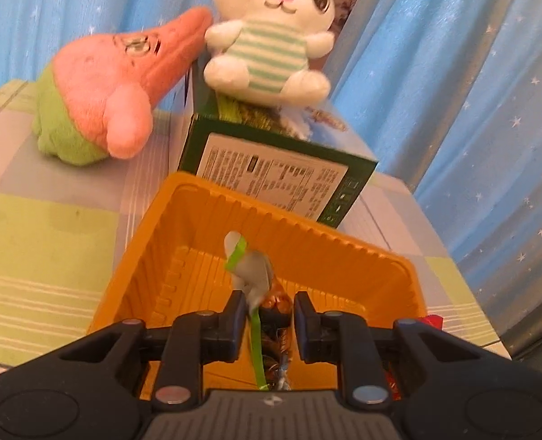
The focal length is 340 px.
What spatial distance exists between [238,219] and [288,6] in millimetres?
205

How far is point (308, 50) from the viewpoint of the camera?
294 mm

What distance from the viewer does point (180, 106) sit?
426 mm

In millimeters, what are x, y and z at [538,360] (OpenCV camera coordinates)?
(1085, 578, 952)

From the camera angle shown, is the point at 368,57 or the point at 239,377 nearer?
the point at 239,377

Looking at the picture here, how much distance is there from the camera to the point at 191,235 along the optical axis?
0.32 meters

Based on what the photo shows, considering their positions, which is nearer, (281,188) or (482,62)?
(281,188)

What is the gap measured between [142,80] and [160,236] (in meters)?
0.19

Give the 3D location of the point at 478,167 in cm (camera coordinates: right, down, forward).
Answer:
(50.4, -12.6, 70.1)

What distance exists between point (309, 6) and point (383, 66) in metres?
0.43

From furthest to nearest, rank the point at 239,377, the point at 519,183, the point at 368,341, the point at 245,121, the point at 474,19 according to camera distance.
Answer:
1. the point at 519,183
2. the point at 474,19
3. the point at 245,121
4. the point at 239,377
5. the point at 368,341

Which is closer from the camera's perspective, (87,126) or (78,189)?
(87,126)

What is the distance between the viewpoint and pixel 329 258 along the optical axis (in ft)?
1.09

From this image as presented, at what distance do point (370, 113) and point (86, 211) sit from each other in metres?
0.60

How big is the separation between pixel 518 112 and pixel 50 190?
0.88m

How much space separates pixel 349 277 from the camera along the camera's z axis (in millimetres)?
344

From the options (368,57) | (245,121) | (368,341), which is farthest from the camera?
(368,57)

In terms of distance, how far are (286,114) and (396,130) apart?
1.387 ft

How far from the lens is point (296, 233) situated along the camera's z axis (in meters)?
0.32

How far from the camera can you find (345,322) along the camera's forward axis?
0.323ft

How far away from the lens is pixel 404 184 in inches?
26.79

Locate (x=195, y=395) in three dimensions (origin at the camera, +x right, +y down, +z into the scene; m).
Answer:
(-0.015, 0.036, 0.061)

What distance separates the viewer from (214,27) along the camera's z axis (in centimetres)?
26.9
